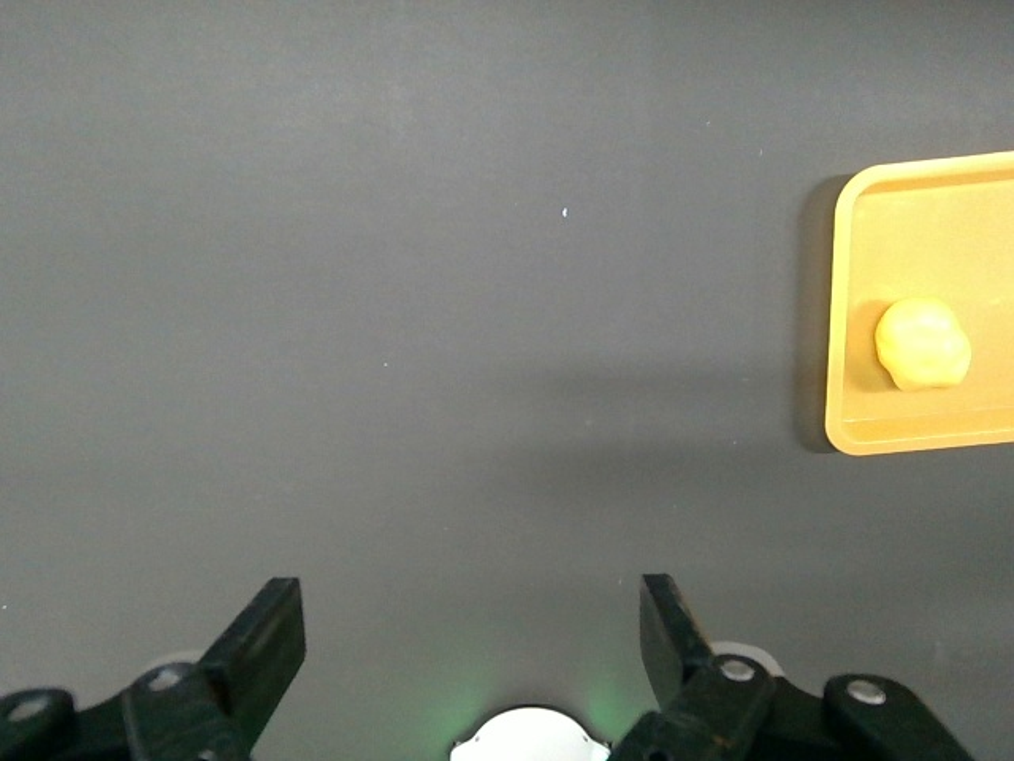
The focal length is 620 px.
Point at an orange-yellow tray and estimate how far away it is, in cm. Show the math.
Pixel: (924, 229)
Edges: (919, 162), (919, 449)
Span in the image = 449 - 162 = 287 px
Physical span ~ 26.6 cm
Depth = focal length * physical span / span in the image = 620 * 26.6 / 287 = 57.5 cm
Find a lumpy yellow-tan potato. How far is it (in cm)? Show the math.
Pixel: (924, 349)
Edges: (918, 299), (927, 387)
Span in the image = sqrt((927 - 918)**2 + (387 - 299)**2) = 88 px
Physical span ~ 8.2 cm
Depth = focal length * physical span / span in the image = 620 * 8.2 / 88 = 57.8 cm
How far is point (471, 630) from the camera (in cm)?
68.1
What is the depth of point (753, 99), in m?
0.526
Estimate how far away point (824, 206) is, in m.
0.550
